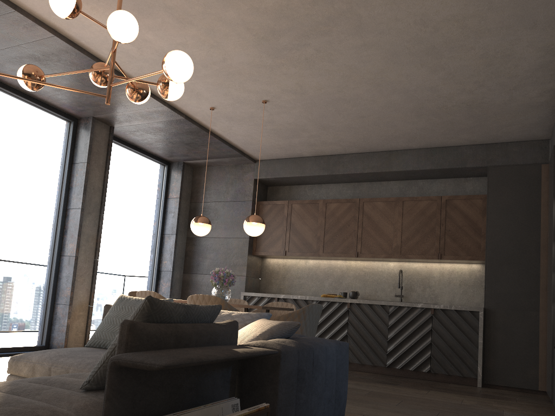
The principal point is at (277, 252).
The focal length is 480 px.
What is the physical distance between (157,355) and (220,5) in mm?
3046

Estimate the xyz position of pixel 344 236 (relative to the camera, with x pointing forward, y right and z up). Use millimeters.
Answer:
(6956, 973, 216)

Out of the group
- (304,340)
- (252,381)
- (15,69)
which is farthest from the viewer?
(15,69)

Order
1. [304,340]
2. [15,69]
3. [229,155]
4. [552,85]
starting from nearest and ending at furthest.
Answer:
1. [304,340]
2. [552,85]
3. [15,69]
4. [229,155]

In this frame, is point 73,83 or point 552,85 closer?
point 552,85

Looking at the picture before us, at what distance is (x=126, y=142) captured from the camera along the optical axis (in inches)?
276

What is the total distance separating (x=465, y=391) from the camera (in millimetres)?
5277

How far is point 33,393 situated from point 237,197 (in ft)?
19.8

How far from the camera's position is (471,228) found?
6227mm

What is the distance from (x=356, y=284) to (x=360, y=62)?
3554mm

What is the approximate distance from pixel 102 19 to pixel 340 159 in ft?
12.7

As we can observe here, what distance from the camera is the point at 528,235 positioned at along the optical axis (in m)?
5.78

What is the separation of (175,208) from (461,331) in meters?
4.66

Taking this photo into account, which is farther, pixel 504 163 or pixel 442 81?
pixel 504 163

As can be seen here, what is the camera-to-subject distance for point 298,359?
2.50 metres

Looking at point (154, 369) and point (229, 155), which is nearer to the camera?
point (154, 369)

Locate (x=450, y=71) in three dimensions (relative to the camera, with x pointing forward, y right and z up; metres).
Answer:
(4.44, 1.60, 1.67)

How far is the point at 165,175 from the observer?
25.8ft

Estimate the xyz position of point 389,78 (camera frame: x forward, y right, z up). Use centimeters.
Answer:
(464, 109, 169)

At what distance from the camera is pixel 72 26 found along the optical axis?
4164 mm

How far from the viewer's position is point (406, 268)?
685 centimetres

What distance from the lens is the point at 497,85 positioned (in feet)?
15.2

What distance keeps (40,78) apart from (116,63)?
2.06 feet
